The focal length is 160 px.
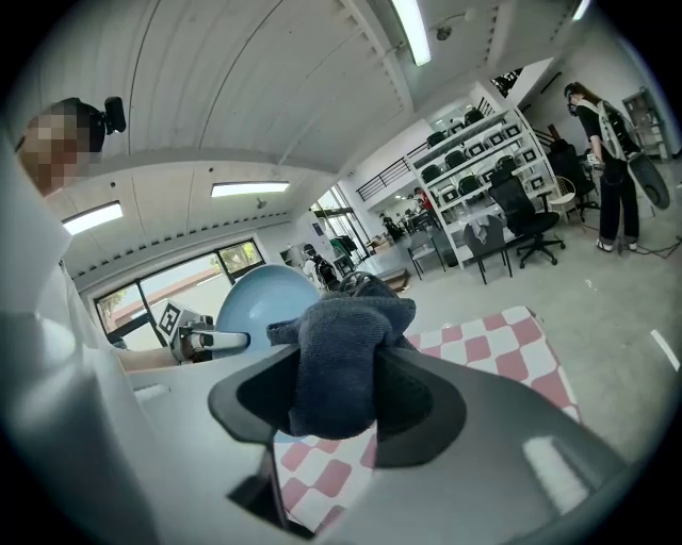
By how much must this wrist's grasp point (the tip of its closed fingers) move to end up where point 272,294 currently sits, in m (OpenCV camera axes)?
(-0.099, -0.009, 0.145)

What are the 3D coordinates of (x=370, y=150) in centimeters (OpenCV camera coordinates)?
(64.8, -229.1, 272.8)

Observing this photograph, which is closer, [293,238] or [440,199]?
[440,199]

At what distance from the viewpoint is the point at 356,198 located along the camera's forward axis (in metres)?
6.335

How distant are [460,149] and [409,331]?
105.41 inches

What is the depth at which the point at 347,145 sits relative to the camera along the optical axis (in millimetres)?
2647

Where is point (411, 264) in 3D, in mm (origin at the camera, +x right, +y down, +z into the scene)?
(1643, -61, 3366)

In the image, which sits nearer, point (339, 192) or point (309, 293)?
point (309, 293)

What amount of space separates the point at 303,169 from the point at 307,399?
2.971 meters

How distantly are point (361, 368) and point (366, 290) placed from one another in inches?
1.93

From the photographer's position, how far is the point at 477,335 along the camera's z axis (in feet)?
1.144

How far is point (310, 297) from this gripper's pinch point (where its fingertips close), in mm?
117

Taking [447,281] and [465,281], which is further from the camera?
[447,281]

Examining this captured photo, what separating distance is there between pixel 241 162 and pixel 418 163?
7.996 feet

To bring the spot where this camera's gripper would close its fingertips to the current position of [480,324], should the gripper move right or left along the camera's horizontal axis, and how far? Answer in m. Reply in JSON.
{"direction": "right", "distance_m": 0.437}

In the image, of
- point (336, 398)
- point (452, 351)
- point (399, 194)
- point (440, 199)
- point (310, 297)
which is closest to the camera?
point (336, 398)

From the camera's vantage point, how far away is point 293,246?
3717 mm

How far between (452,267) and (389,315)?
9.744ft

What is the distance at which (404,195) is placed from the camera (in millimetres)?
5820

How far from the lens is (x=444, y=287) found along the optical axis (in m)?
2.036

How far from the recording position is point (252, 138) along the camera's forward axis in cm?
155.1

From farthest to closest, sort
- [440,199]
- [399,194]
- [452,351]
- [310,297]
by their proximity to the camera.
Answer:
[399,194] → [440,199] → [452,351] → [310,297]

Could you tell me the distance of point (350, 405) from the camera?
73mm

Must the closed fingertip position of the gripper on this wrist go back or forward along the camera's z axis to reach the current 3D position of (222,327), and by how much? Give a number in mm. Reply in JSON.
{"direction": "forward", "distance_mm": 138}

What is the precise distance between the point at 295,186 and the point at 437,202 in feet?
9.251

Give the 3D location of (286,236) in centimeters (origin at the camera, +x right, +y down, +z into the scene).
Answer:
(-134.2, -80.1, 409.1)

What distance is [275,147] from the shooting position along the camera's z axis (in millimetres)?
1913
